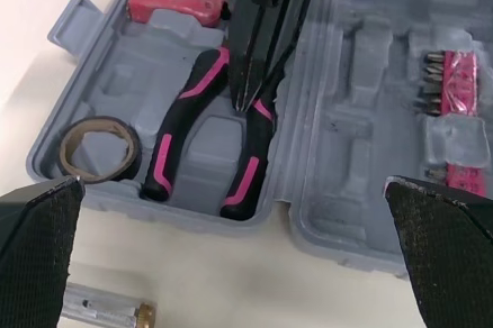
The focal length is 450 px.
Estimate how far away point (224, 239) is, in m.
0.204
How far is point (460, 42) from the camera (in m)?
0.250
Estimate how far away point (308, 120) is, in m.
0.224
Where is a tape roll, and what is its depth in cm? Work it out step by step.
Location: (97, 124)
Edge pixels: (59, 154), (139, 144)
Span in the image = √((139 - 59)² + (154 - 144)²) = 81 px
True span ≈ 4.0 cm
Depth = focal length · true span / span in the image = 450 · 4.0 / 81 = 22.2 cm
